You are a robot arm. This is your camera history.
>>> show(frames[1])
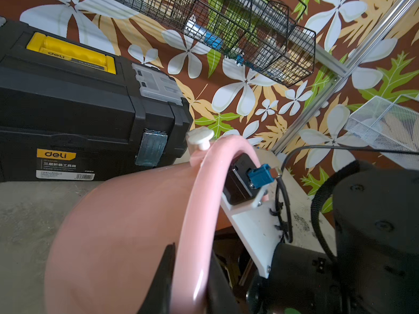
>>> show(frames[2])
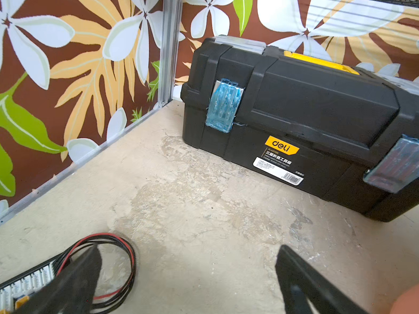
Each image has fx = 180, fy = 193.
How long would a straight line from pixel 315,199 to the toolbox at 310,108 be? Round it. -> I get 16cm.
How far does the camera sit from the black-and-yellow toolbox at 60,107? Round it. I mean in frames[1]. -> Depth: 22cm.
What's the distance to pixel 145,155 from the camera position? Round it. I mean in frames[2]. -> Its depth is about 33cm.
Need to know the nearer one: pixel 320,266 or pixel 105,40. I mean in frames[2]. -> Pixel 320,266 is closer to the camera.
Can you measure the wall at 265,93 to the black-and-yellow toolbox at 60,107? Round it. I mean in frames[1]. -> I'd say 65cm.
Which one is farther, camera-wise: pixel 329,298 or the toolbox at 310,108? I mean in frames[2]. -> The toolbox at 310,108 is further.
